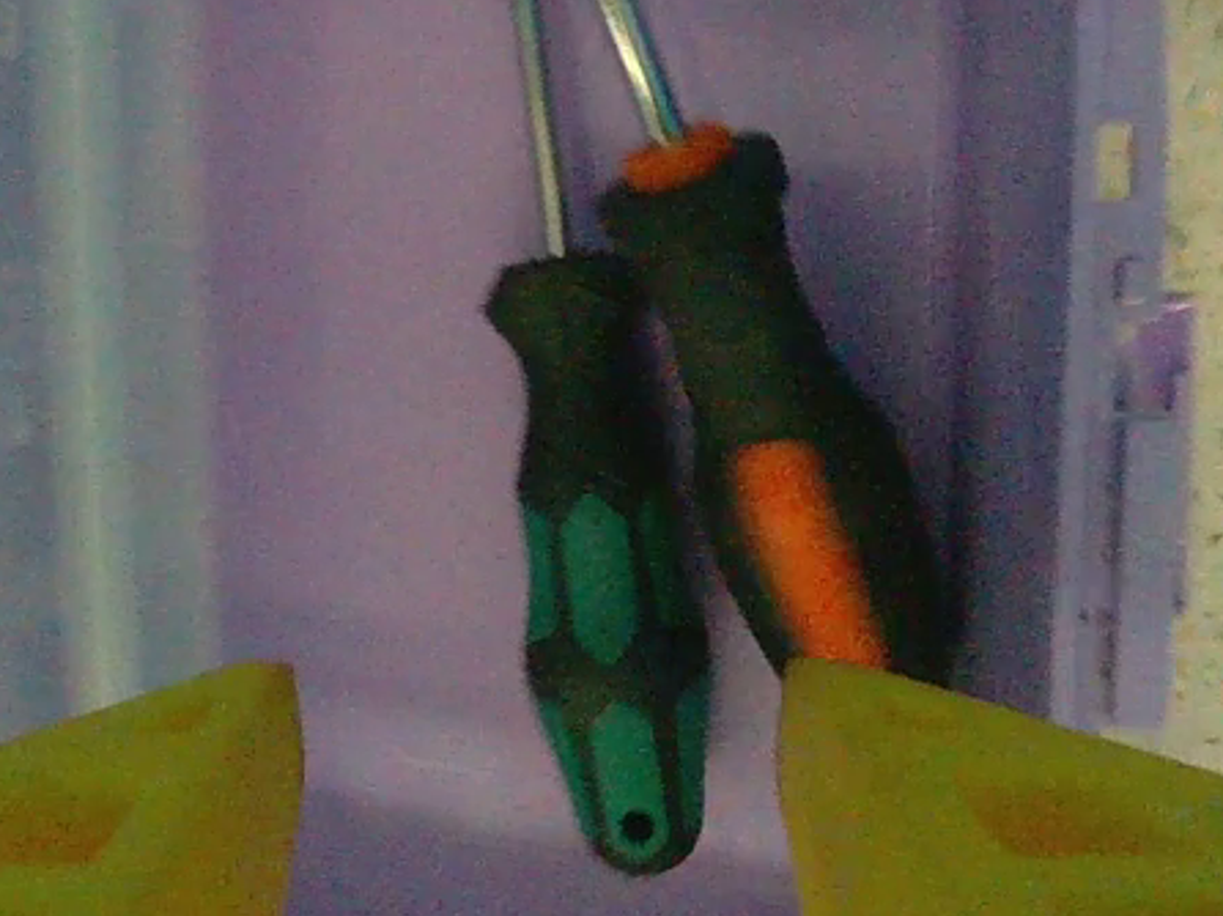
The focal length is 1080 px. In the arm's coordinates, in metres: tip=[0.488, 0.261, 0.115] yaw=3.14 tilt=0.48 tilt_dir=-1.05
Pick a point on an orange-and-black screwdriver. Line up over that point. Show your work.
Orange-and-black screwdriver: at (780, 445)
Where the gripper would land: (657, 522)
Error right in the picture: about 0.019 m
Error up in the picture: about 0.015 m
Picture right, in the arm's axes = (cos(yaw), sin(yaw)) = (cos(3.14), sin(3.14)) = (-1.000, 0.002)
Picture up, in the arm's axes = (-sin(yaw), cos(yaw)) = (-0.002, -1.000)
Move = error right * picture right + error up * picture up = 0.019 * (-1.000, 0.002) + 0.015 * (-0.002, -1.000) = (-0.019, -0.015) m
Target = tip + move = (0.488, 0.261) + (-0.019, -0.015) = (0.469, 0.246) m
Length of the move = sqrt((-0.019)^2 + (-0.015)^2) = 0.024 m
Lined up before the move (within 0.02 m)? 0.024 >= 0.02, so no
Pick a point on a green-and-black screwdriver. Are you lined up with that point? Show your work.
Green-and-black screwdriver: at (601, 610)
Where the gripper would land: (657, 522)
Error right in the picture: about -0.008 m
Error up in the picture: about -0.012 m
Picture right, in the arm's axes = (cos(yaw), sin(yaw)) = (cos(3.14), sin(3.14)) = (-1.000, 0.002)
Picture up, in the arm's axes = (-sin(yaw), cos(yaw)) = (-0.002, -1.000)
Move = error right * picture right + error up * picture up = -0.008 * (-1.000, 0.002) + (-0.012) * (-0.002, -1.000) = (0.008, 0.012) m
Target = tip + move = (0.488, 0.261) + (0.008, 0.012) = (0.496, 0.273) m
Length of the move = sqrt(0.008^2 + 0.012^2) = 0.014 m
Lined up (within 0.02 m)? 0.014 < 0.02, so yes
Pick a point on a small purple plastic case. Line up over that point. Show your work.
Small purple plastic case: at (324, 196)
Where the gripper would land: (657, 522)
Error right in the picture: about -0.065 m
Error up in the picture: about 0.053 m
Picture right, in the arm's axes = (cos(yaw), sin(yaw)) = (cos(3.14), sin(3.14)) = (-1.000, 0.002)
Picture up, in the arm's axes = (-sin(yaw), cos(yaw)) = (-0.002, -1.000)
Move = error right * picture right + error up * picture up = -0.065 * (-1.000, 0.002) + 0.053 * (-0.002, -1.000) = (0.065, -0.053) m
Target = tip + move = (0.488, 0.261) + (0.065, -0.053) = (0.553, 0.208) m
Length of the move = sqrt(0.065^2 + (-0.053)^2) = 0.084 m
Lined up before the move (within 0.02 m)? 0.084 >= 0.02, so no
